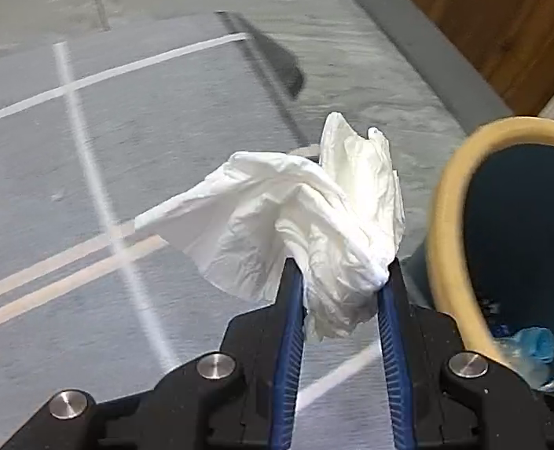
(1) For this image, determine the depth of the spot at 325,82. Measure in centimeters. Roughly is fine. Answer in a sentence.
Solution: In this image, the depth of the spot at 325,82 is roughly 69 centimeters.
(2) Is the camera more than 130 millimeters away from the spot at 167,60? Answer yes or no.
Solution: yes
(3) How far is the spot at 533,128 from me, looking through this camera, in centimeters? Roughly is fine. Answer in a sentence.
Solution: The estimated depth of the spot at 533,128 from the camera is 33 centimeters.
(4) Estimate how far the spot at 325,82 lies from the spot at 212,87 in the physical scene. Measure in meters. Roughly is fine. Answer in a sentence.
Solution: The vector from the spot at 212,87 to the spot at 325,82 has a length of 0.40 meters.
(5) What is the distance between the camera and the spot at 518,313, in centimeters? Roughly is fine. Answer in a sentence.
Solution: In camera coordinates, the spot at 518,313 has a depth of 48 centimeters.
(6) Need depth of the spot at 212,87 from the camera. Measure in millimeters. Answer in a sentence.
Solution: The spot at 212,87 appears at a camera distance of 324 millimeters.
